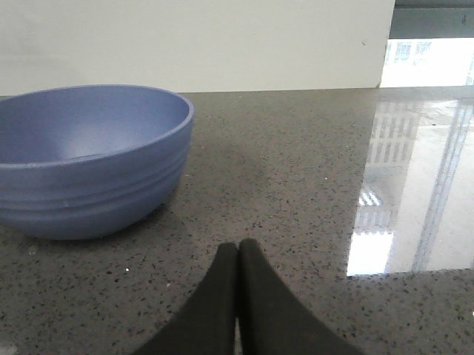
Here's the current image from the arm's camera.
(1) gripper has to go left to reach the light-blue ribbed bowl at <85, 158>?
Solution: yes
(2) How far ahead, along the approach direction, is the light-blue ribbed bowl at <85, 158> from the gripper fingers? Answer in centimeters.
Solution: 6.6
